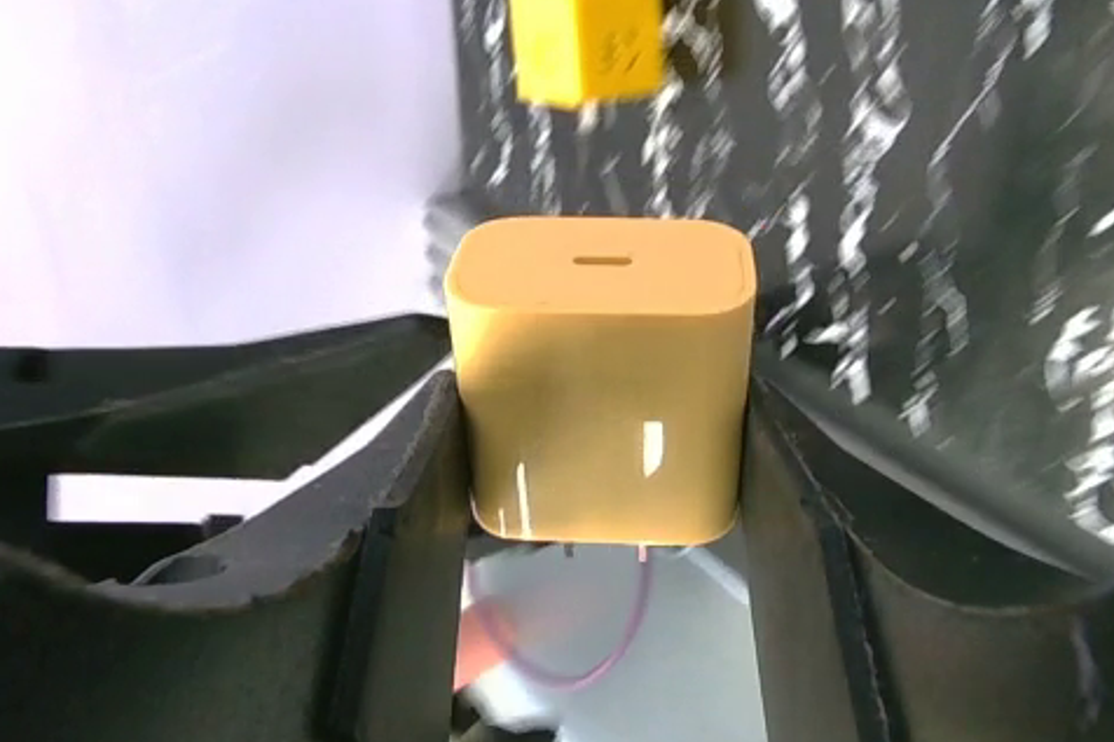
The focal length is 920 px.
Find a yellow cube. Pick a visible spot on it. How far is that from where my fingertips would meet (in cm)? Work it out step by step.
Where the fingertips would meet: at (609, 396), depth ≈ 14.9 cm
Yellow cube: at (588, 33), depth ≈ 45.4 cm
Forward = object depth - fingertip depth = 45.4 - 14.9 = 30.5 cm
Right of the fingertips ≈ -1.4 cm
Down from the fingertips ≈ -14.0 cm
Distance = √(forward² + right² + down²) = √(30.5² + (-1.4)² + (-14.0)²) = 33.6 cm
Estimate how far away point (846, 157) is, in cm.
40.8
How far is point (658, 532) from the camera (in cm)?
13.0
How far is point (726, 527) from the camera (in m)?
0.13
